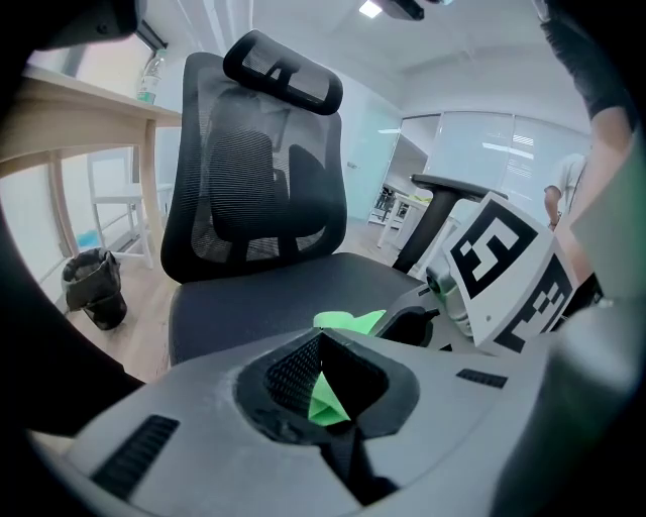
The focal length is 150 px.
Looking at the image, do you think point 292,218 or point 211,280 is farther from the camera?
point 292,218

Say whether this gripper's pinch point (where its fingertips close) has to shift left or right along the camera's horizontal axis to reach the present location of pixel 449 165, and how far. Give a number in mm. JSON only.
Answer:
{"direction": "right", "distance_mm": 1823}

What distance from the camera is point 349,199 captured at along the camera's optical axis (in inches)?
110.58

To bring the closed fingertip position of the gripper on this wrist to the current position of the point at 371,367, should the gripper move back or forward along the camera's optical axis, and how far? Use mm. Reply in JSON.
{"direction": "back", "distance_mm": 50}

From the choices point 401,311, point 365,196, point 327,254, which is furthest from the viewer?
point 365,196

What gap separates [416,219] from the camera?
2.173m

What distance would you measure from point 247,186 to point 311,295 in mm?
236

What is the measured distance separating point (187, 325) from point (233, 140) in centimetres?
31.1

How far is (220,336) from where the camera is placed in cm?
14.6

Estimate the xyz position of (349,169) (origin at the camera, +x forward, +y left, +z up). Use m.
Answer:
(2.496, -0.465, 1.552)

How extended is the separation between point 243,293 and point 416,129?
13.346ft

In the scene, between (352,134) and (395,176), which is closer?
(352,134)

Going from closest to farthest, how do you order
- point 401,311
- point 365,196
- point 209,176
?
point 401,311 → point 209,176 → point 365,196

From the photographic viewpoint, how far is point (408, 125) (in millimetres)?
2329

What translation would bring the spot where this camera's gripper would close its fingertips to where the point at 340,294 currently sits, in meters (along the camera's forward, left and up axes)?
(0.168, -0.024, -0.018)

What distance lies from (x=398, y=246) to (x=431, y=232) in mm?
2322

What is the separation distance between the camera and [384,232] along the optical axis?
211.5 cm

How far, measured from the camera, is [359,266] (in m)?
0.371

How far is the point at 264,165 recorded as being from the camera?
271 millimetres

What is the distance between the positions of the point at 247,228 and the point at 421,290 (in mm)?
304

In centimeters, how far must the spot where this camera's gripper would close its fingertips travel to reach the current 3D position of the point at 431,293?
9.3

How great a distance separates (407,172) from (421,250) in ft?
11.761

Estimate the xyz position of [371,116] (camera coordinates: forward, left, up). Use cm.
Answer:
(209.6, -86.0, 248.9)

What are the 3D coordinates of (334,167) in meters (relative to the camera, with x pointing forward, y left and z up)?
(0.391, -0.030, 0.248)

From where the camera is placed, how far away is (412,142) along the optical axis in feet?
8.425

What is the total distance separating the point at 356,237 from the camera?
2.212 meters
